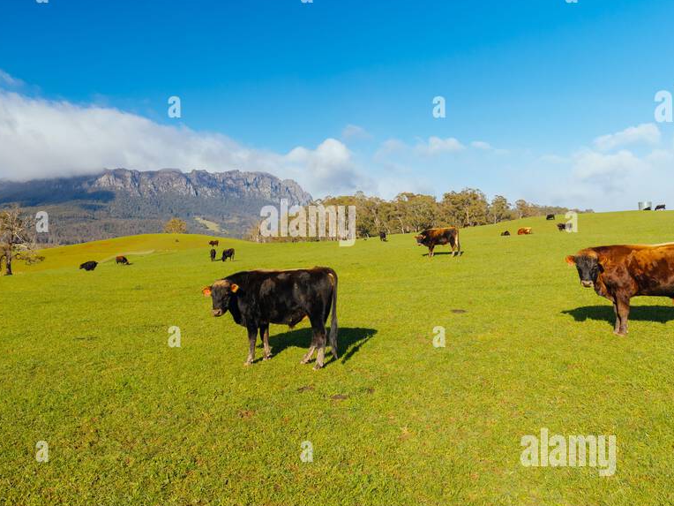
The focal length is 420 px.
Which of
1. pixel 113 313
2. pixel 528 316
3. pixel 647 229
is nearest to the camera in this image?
pixel 528 316

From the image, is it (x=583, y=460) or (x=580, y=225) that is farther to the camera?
(x=580, y=225)

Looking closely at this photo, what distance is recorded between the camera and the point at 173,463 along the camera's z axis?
5.92 m

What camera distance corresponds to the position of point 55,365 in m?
10.5

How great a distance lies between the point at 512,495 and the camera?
529 centimetres

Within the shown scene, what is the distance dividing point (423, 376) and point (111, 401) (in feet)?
21.4

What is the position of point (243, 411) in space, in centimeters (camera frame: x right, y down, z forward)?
(-178, 298, 769)

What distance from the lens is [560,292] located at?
17495 millimetres

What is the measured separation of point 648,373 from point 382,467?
20.6ft

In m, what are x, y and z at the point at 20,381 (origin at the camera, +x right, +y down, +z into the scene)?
(-7.36, 3.00, 9.20)

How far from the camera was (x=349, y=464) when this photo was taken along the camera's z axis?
591 cm

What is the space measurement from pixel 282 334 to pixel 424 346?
453 cm

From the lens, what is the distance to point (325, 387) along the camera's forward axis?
8.84 metres

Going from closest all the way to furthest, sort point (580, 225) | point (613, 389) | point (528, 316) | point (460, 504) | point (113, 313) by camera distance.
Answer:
point (460, 504)
point (613, 389)
point (528, 316)
point (113, 313)
point (580, 225)

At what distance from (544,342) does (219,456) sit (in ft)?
28.8

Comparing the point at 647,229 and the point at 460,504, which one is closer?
the point at 460,504

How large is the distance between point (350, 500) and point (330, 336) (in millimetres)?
5255

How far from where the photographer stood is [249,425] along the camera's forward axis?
23.4ft

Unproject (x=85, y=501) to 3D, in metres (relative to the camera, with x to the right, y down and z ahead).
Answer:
(-3.20, 3.15, 5.04)

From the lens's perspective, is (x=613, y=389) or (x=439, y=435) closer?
(x=439, y=435)

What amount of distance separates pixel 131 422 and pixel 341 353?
18.0 feet

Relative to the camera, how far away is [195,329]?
14.2m

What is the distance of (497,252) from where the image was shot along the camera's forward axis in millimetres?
32796
